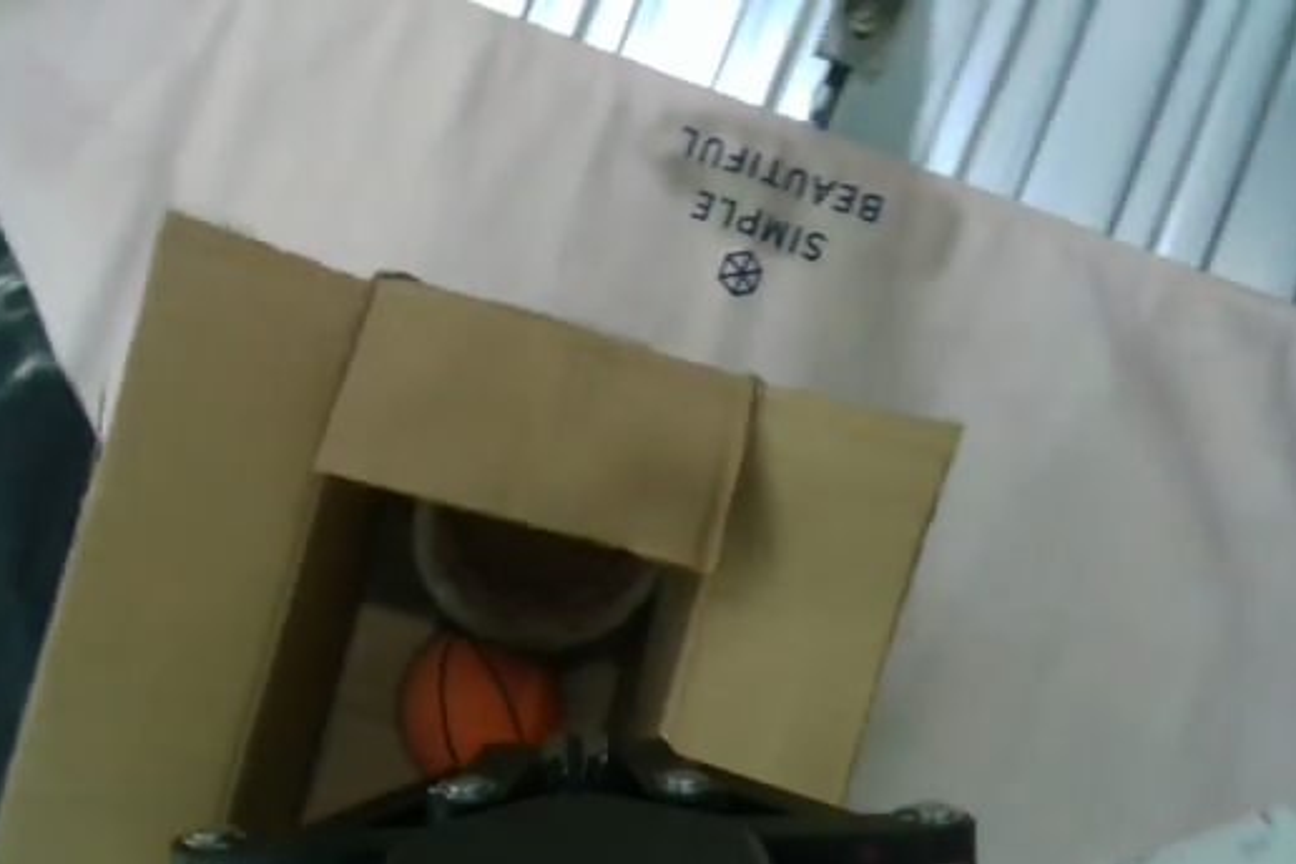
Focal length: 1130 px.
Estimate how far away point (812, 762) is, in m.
0.272
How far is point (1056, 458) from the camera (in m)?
0.443
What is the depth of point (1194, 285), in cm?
44.3
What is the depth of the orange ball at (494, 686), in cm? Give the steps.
Physical size ~ 5.4 cm
Edges: (399, 717), (549, 669)
Apparent size = sqrt((549 - 399)**2 + (717 - 669)**2) = 157 px
Distance from the camera = focal length * physical size / apparent size = 1130 * 5.4 / 157 = 38.9 cm
